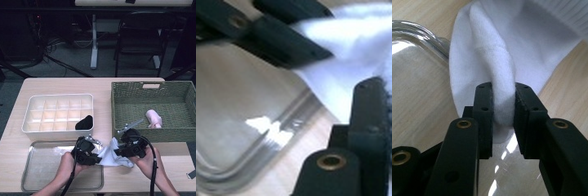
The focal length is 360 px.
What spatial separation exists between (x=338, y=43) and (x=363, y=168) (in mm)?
94

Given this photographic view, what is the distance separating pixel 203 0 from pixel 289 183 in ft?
0.353

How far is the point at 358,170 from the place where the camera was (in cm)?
6.7

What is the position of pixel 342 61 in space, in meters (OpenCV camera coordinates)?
(0.023, -0.017, 0.165)

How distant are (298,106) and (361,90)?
0.367 ft

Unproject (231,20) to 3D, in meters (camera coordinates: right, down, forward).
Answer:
(-0.023, -0.030, 0.145)

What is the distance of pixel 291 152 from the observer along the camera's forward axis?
0.205 meters

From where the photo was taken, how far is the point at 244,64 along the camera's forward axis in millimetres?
227

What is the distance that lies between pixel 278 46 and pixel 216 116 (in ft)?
0.281

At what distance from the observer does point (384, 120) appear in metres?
0.079

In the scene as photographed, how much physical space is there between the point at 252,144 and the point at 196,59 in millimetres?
69

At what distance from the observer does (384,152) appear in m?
0.074

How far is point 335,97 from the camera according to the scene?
17.4cm

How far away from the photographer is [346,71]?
0.166 meters

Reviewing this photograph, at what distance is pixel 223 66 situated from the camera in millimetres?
233

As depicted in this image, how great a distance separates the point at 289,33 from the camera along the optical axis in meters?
0.159

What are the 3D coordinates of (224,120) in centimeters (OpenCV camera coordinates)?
(-3.9, 1.3, 22.5)
